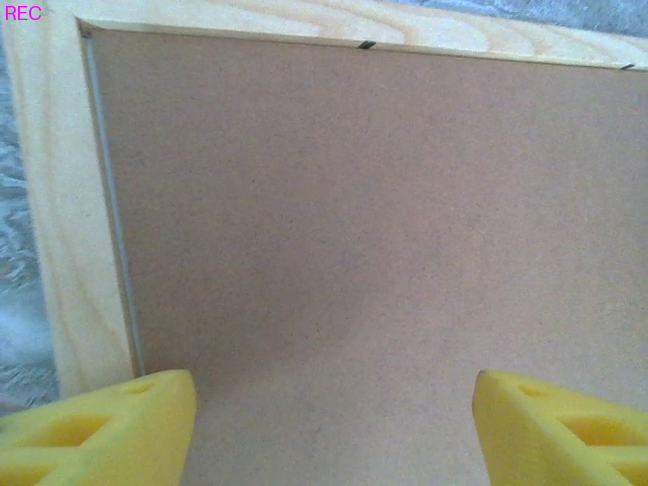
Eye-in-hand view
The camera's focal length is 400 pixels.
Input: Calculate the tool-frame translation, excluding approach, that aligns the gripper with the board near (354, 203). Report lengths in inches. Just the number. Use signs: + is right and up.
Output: +0.3, +1.0
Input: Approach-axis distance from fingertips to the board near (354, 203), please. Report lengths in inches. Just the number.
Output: 2.5
